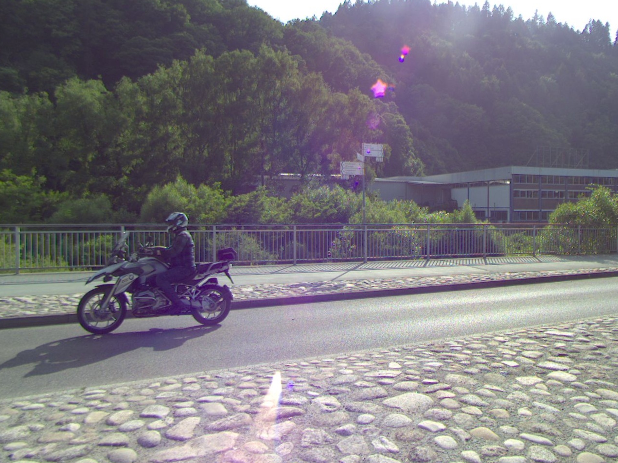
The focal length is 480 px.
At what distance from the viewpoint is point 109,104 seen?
67856mm

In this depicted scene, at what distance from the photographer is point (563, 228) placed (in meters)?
19.2

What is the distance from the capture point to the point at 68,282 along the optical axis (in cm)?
1109

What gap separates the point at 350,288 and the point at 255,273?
301 centimetres

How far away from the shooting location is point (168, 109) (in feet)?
233

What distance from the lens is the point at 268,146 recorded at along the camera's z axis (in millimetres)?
73248

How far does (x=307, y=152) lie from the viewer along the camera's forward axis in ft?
250

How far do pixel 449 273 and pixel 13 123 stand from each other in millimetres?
74049

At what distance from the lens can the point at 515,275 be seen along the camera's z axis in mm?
12368

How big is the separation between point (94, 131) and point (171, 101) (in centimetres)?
1138

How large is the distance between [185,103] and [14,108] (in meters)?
21.8

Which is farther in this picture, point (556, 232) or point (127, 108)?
point (127, 108)

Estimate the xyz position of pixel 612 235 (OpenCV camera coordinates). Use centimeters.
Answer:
(1304, 19, 1971)

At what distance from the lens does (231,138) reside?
237 feet

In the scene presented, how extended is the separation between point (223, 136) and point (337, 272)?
6415cm

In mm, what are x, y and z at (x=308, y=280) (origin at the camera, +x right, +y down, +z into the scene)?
(5, 1120, 11528)

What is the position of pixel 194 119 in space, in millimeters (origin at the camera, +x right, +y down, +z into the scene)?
(-16376, -15532, 69904)

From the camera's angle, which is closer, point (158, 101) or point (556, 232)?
point (556, 232)

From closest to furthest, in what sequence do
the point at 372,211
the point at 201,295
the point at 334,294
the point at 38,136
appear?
the point at 201,295
the point at 334,294
the point at 372,211
the point at 38,136

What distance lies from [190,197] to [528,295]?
123 feet

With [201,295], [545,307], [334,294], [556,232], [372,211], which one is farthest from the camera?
[372,211]

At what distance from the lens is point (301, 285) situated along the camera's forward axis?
10.6 m

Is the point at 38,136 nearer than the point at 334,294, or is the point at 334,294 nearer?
the point at 334,294
